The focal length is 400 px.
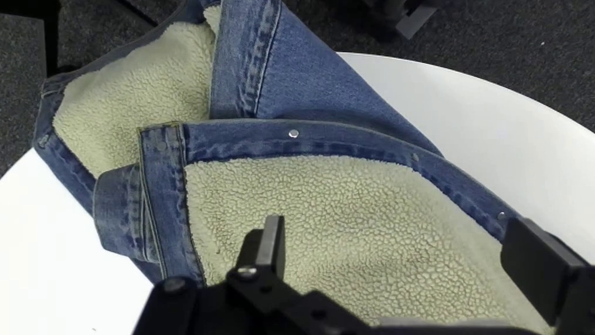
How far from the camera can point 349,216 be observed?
1.176ft

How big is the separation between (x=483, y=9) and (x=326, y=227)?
1008mm

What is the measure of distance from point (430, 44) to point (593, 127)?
52.5 centimetres

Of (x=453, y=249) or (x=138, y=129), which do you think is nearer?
(x=453, y=249)

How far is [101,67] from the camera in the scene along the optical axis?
0.567 m

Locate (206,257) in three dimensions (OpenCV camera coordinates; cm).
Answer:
(-9.3, 9.2, 41.0)

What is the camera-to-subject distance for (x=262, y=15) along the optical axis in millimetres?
356

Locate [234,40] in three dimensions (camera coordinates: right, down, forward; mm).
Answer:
(-56, -115, 371)

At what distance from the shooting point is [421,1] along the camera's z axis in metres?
1.018

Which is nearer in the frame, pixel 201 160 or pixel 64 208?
pixel 201 160

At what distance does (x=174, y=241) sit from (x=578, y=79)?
119.1 cm

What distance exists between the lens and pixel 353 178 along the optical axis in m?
0.365

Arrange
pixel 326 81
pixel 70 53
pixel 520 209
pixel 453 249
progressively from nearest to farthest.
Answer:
pixel 453 249 < pixel 326 81 < pixel 520 209 < pixel 70 53

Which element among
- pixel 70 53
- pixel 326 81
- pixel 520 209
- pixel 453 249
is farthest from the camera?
pixel 70 53

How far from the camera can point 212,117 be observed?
0.422m

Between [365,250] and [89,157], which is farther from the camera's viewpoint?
[89,157]

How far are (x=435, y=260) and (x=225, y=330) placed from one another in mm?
255

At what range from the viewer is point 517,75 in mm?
1121

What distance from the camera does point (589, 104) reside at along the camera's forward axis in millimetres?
1114

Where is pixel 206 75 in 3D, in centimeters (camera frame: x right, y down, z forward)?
(-9.6, -9.7, 43.3)

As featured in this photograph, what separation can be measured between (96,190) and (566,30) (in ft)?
4.031

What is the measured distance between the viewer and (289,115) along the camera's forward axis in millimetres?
403

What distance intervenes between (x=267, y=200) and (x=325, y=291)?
0.100 meters
